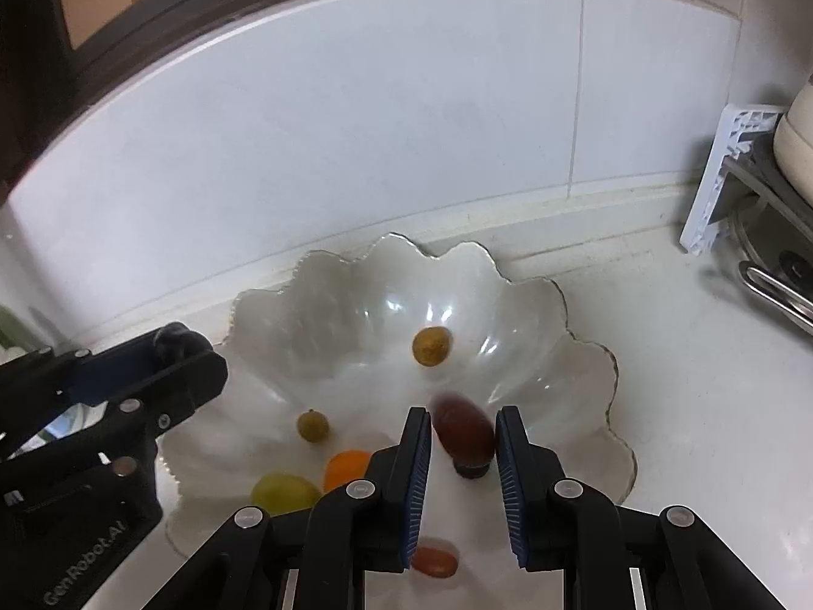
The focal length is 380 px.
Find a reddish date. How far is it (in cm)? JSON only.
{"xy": [463, 431], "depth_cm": 11.5}
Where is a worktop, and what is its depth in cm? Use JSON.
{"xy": [701, 361], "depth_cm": 26.6}
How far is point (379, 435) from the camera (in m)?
0.245
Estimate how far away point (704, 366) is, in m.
0.263
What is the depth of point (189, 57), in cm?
14.6
